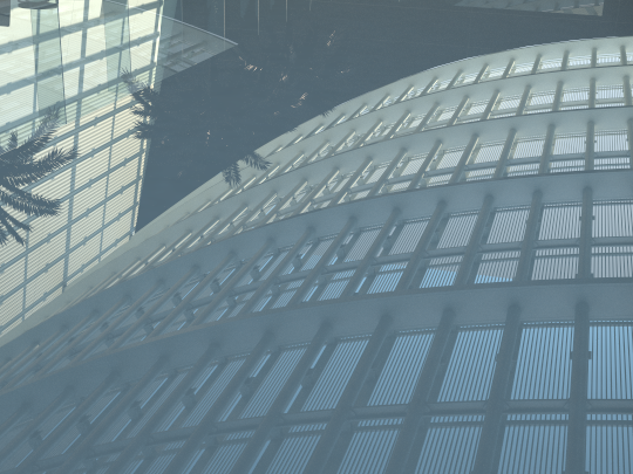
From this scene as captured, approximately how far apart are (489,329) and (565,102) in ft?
15.4

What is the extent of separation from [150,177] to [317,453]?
3118mm

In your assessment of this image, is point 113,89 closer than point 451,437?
No

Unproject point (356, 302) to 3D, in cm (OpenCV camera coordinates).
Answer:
(17, 28, 428)

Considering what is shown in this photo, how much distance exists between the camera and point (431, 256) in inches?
191

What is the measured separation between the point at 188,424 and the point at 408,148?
12.5 feet

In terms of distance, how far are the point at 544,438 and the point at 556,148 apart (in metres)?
3.95

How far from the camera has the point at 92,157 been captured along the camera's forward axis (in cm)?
628

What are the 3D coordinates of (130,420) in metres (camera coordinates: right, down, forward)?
(-0.60, 0.60, 3.29)

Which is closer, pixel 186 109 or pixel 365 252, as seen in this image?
pixel 365 252

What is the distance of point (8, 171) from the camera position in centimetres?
593

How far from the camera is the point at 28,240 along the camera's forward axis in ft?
16.0

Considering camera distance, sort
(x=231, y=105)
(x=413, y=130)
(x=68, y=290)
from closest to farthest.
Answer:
(x=68, y=290), (x=413, y=130), (x=231, y=105)

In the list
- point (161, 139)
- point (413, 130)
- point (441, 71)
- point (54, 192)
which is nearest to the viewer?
point (54, 192)

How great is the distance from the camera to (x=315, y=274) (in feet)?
15.0

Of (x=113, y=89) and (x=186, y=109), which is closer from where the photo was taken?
(x=186, y=109)

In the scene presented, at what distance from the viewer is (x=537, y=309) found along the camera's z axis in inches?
168

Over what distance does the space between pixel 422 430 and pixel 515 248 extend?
1900mm

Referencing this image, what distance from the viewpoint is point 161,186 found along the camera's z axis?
5757mm

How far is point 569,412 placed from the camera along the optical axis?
343cm

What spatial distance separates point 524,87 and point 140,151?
12.6 feet

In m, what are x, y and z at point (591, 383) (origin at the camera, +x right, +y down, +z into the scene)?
(0.99, 0.53, 3.65)

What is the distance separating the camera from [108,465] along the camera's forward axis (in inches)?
119
